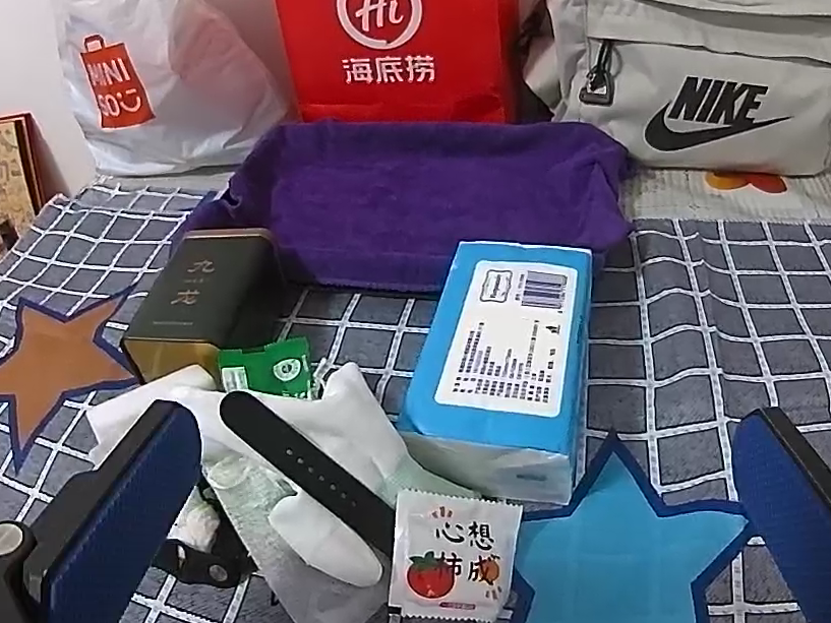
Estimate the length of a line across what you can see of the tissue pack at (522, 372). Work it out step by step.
True size ≈ 9.1 cm
Edge pixels: (416, 365), (584, 377)
Apparent size = √((584 − 416)² + (377 − 365)²) = 168 px
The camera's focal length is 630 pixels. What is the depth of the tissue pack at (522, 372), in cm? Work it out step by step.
Distance = focal length × true size ÷ apparent size = 630 × 9.1 ÷ 168 = 34.1 cm
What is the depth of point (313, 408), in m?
0.279
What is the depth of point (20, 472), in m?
0.328
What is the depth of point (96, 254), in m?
0.536
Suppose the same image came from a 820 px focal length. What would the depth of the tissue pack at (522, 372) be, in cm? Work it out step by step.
Distance = focal length × true size ÷ apparent size = 820 × 9.1 ÷ 168 = 44.4 cm
